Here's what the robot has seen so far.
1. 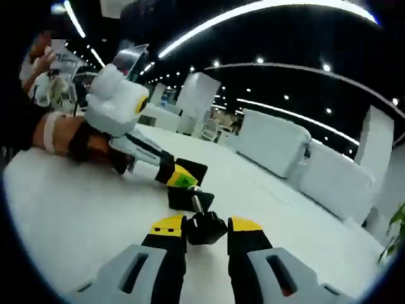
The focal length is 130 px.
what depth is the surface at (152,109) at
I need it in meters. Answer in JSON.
{"estimate_m": 1.800}
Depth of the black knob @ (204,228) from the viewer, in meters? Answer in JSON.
{"estimate_m": 0.092}
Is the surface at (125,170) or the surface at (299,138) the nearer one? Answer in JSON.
{"estimate": "surface at (125,170)"}
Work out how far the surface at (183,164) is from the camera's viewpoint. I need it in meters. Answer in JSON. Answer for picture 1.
{"estimate_m": 0.184}
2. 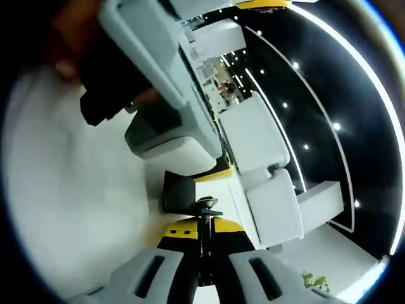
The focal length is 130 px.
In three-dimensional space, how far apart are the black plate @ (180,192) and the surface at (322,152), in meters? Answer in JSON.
{"estimate_m": 3.834}
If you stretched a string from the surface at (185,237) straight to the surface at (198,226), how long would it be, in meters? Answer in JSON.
{"estimate_m": 0.018}
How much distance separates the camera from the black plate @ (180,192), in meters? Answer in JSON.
{"estimate_m": 0.113}
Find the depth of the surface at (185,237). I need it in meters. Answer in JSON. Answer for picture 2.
{"estimate_m": 0.071}
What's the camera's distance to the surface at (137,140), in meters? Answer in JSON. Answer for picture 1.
{"estimate_m": 0.162}
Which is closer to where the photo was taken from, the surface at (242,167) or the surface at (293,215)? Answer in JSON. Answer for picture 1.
{"estimate": "surface at (293,215)"}
